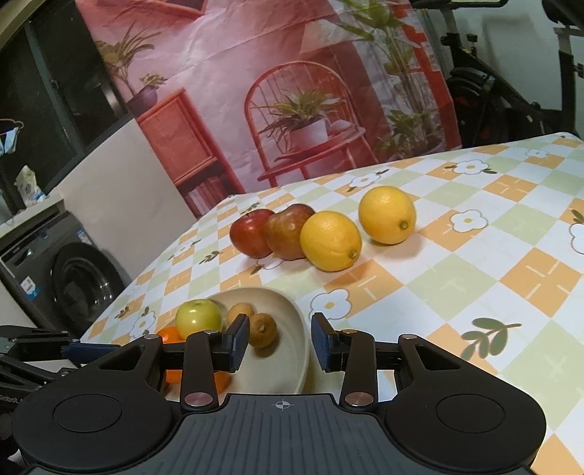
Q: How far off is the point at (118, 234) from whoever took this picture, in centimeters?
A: 125.6 centimeters.
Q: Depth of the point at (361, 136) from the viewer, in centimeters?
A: 96.8 centimeters.
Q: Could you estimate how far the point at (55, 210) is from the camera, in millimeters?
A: 1059 millimeters.
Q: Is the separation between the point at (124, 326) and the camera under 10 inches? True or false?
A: False.
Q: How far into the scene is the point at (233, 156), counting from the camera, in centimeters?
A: 92.8 centimeters.
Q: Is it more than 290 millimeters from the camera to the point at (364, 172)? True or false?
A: True.
